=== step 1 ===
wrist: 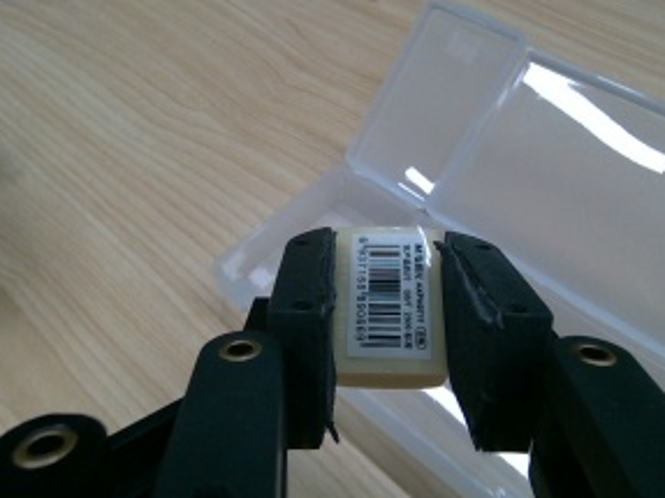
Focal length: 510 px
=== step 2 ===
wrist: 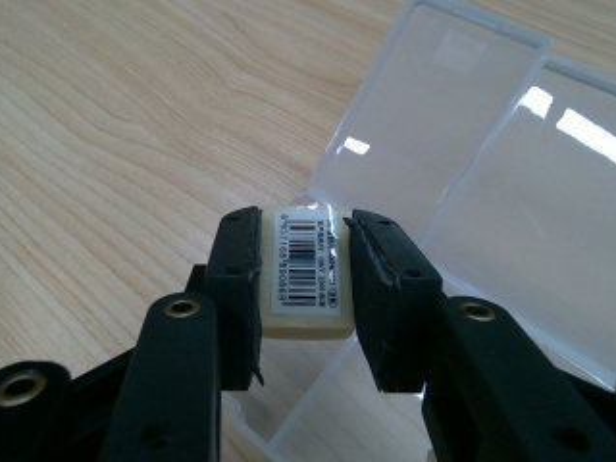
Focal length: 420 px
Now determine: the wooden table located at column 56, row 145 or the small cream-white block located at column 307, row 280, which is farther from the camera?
wooden table

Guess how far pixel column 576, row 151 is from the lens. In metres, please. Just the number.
0.126

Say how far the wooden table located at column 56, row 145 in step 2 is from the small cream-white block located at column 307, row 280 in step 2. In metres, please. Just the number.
0.148

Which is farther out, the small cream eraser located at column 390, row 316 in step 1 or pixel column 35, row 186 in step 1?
pixel column 35, row 186 in step 1

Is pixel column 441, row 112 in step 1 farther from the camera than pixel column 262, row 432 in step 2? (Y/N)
Y.

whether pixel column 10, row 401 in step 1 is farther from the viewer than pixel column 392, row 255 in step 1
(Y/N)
Y.

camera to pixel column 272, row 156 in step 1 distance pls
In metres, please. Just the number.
0.242

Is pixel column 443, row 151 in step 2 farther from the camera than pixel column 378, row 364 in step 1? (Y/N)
Y.

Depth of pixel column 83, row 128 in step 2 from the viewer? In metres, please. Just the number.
0.185

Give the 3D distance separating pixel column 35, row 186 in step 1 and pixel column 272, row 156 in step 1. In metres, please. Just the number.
0.107

